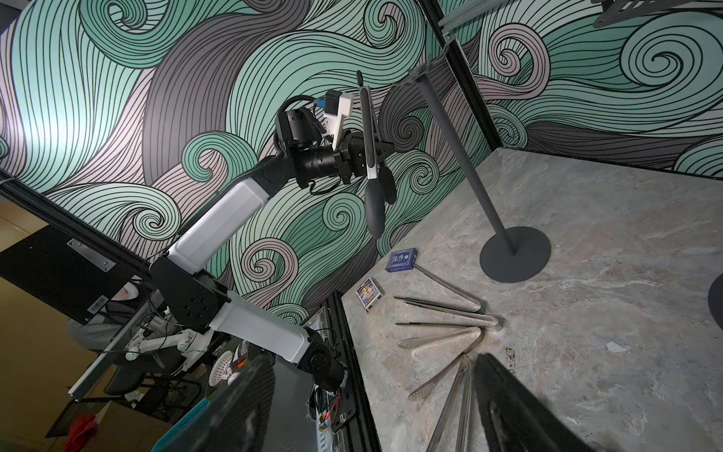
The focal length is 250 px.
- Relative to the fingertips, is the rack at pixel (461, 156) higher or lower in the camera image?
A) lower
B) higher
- B
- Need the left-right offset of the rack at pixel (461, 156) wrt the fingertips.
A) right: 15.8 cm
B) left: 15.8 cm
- A
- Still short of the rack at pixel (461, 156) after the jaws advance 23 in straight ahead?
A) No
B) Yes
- A
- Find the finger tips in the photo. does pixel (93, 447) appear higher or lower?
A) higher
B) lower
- B
